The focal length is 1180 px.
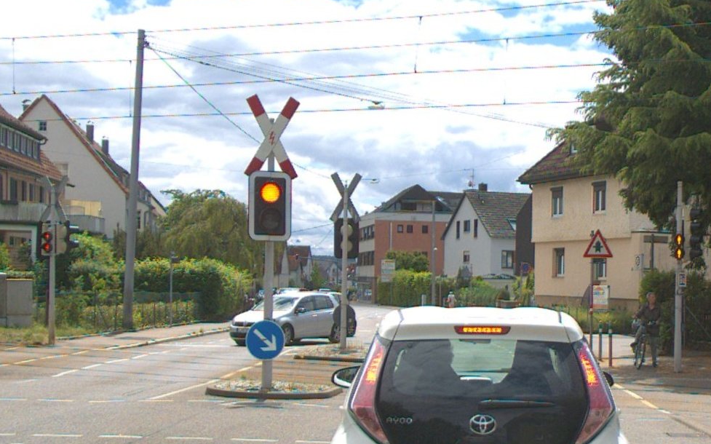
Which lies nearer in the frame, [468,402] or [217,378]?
[468,402]

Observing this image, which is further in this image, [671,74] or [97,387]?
[671,74]

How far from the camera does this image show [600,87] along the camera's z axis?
1062 inches

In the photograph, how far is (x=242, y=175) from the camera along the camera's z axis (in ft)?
59.3

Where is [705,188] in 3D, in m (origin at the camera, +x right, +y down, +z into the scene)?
(8.02, -0.75, 26.41)

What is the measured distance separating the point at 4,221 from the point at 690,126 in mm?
38889

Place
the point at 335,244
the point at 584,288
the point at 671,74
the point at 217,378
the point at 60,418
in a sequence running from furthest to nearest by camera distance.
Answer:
the point at 584,288 > the point at 335,244 > the point at 671,74 > the point at 217,378 > the point at 60,418

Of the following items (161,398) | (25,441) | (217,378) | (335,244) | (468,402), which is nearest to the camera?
(468,402)

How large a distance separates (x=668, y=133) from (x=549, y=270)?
31.7 metres

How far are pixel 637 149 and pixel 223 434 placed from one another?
50.1 feet

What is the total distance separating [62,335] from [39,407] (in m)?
19.2

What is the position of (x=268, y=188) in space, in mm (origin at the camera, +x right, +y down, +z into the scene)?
(-1302, -473, 18154)

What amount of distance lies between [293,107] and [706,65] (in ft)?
37.4

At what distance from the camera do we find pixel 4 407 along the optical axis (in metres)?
16.2

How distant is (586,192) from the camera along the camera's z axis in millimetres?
54103

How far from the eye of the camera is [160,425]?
46.0 ft

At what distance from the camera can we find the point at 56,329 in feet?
108

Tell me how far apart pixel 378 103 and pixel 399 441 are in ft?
113

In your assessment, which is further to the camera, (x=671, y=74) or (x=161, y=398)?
(x=671, y=74)

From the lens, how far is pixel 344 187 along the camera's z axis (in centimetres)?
3100

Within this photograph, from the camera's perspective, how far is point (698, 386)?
22.9 meters

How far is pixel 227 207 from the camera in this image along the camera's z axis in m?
74.1

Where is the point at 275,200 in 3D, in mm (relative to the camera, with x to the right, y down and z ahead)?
(-1197, -300, 18144)
